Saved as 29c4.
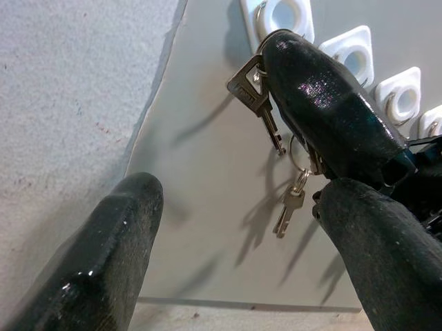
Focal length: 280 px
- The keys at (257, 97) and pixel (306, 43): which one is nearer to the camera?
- pixel (306, 43)
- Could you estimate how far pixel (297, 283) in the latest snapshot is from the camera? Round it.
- 26 cm
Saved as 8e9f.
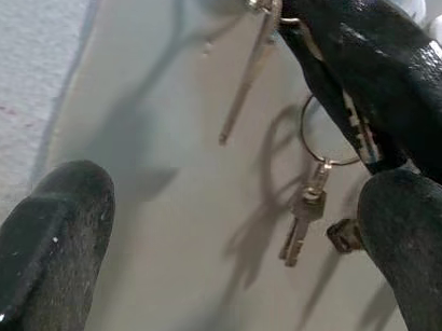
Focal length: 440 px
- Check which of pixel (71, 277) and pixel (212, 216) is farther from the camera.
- pixel (212, 216)
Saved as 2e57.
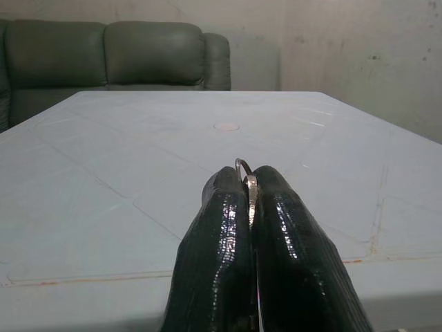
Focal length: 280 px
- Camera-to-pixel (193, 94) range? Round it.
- 82 cm
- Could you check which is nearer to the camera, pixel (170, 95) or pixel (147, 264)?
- pixel (147, 264)
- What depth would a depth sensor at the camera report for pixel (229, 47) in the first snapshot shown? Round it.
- 16 cm
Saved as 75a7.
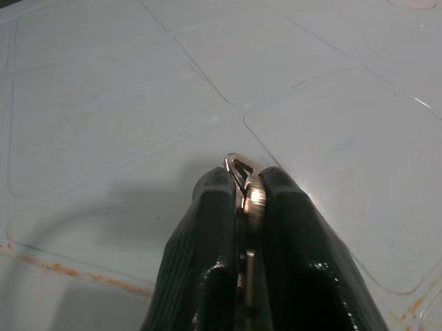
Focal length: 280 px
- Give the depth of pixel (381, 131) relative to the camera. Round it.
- 15 cm
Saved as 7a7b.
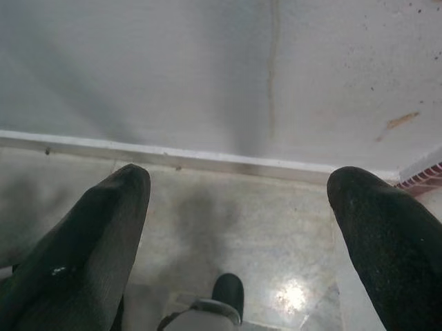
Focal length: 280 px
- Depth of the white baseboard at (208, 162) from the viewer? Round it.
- 66 cm
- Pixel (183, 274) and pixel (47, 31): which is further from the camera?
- pixel (183, 274)
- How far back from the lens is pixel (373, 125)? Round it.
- 42 cm
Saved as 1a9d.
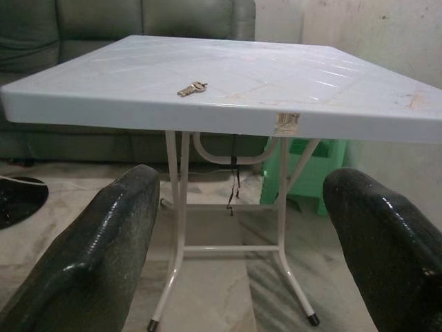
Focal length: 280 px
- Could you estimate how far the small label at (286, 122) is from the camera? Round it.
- 39 cm
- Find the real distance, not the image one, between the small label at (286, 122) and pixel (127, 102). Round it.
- 22 cm
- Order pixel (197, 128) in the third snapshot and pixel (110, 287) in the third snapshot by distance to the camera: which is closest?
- pixel (110, 287) in the third snapshot
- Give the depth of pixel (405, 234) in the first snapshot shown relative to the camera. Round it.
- 6 cm
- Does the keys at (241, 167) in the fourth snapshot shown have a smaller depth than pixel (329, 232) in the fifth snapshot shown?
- yes
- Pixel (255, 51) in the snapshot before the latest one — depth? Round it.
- 32 cm
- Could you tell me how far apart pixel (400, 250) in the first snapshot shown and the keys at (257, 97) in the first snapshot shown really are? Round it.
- 11 cm
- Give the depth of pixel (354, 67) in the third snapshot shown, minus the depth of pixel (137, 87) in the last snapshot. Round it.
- 65 cm
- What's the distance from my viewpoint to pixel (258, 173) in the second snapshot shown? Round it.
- 20 cm
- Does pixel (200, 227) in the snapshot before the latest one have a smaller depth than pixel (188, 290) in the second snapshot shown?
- no
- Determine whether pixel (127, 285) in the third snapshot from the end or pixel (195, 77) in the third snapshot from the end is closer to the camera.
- pixel (127, 285) in the third snapshot from the end
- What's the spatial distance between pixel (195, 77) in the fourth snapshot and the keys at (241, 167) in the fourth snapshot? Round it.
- 9 cm
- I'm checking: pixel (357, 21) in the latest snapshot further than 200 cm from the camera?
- no
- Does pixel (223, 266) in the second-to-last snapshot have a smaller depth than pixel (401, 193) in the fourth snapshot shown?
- no
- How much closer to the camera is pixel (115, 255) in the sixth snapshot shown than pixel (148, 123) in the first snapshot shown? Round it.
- 10 cm
